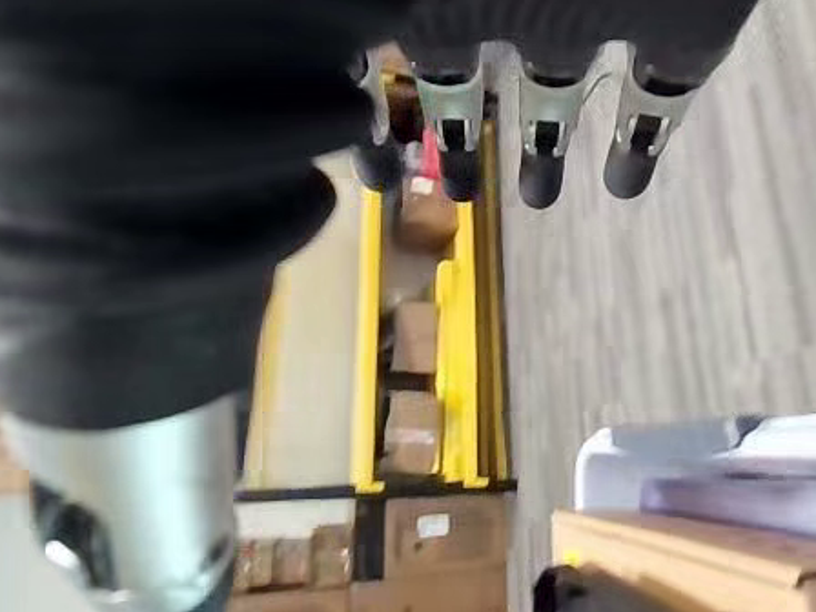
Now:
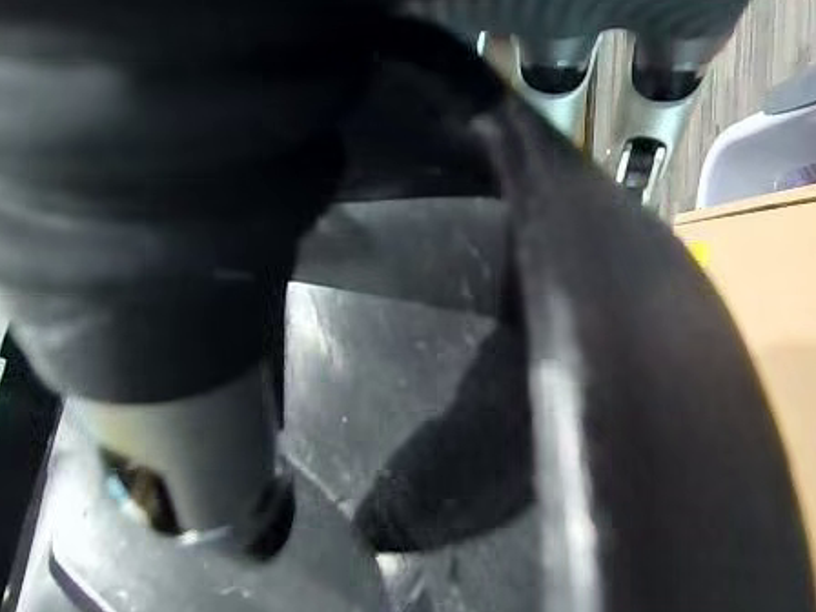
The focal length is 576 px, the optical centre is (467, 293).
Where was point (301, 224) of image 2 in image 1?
on the gripper
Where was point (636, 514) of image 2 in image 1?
on the gripper
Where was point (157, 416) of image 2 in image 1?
out of view
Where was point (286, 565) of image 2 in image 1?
out of view
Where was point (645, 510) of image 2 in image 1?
on the gripper
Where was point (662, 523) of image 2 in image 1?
on the gripper
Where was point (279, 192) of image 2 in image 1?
on the gripper
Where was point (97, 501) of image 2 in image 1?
out of view
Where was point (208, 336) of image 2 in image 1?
on the gripper
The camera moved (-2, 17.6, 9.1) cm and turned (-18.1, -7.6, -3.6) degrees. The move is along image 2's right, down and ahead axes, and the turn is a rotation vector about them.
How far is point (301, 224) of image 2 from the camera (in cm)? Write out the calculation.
Same point in image 1: it moves with the camera, so can't triangulate
Depth by eye ~ 7.1 cm
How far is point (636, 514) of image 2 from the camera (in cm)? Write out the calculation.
Same point in image 1: it moves with the camera, so can't triangulate
Depth by eye ~ 5.1 cm
